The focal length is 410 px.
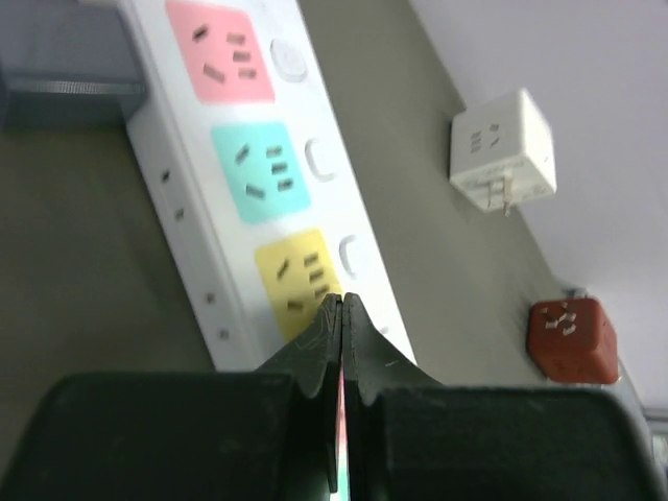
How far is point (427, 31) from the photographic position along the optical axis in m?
0.336

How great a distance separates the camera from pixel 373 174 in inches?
9.31

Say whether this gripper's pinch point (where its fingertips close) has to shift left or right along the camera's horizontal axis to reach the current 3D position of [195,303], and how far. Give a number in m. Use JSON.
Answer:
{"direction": "left", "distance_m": 0.051}

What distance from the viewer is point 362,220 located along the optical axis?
17.6cm

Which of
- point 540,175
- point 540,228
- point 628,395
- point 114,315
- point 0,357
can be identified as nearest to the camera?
point 0,357

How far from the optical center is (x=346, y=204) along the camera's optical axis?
0.169 metres

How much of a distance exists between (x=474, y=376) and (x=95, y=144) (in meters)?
0.259

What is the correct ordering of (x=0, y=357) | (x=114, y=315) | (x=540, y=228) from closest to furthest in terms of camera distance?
(x=0, y=357)
(x=114, y=315)
(x=540, y=228)

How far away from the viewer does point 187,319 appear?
14.3cm

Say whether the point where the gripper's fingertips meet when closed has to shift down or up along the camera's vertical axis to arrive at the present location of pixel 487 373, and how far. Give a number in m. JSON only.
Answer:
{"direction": "down", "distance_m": 0.070}

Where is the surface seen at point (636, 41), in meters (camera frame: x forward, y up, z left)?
(0.319, 0.166, -0.235)

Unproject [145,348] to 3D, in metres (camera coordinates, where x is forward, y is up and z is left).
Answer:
(0.131, -0.031, 0.063)

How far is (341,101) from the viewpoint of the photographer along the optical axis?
0.748 ft

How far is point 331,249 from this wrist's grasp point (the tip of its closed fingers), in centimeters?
2.2

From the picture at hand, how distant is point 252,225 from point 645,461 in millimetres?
118

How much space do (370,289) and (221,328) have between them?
0.208ft

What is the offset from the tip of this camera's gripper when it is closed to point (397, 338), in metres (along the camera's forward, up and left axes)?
(0.029, -0.019, -0.024)

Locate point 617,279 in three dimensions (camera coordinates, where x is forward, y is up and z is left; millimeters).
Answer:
(490, -34, -338)

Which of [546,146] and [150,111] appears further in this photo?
[546,146]

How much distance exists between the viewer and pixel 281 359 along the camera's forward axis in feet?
0.286

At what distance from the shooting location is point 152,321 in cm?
13.4

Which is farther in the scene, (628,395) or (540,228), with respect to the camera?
(628,395)

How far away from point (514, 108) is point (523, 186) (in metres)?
0.056

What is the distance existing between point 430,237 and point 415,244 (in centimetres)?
2.0

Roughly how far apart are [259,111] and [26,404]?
0.368 ft

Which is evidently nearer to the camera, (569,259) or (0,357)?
(0,357)

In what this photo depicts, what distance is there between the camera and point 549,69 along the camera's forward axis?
35.6cm
